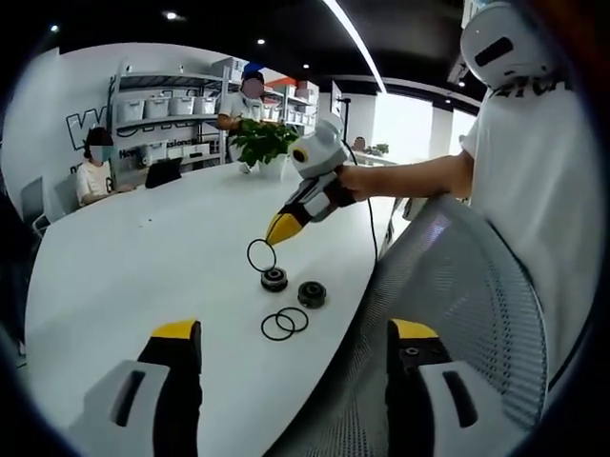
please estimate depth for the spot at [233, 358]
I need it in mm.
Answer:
193 millimeters
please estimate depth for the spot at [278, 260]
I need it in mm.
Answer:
378 millimeters
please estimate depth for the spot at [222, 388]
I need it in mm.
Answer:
154 millimeters
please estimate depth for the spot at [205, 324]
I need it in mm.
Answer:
229 millimeters
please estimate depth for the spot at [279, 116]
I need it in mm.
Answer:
3530 millimeters
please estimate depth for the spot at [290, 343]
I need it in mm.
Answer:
223 millimeters
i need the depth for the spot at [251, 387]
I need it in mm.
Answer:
163 millimeters
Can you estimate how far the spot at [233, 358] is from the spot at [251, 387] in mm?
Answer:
43 millimeters
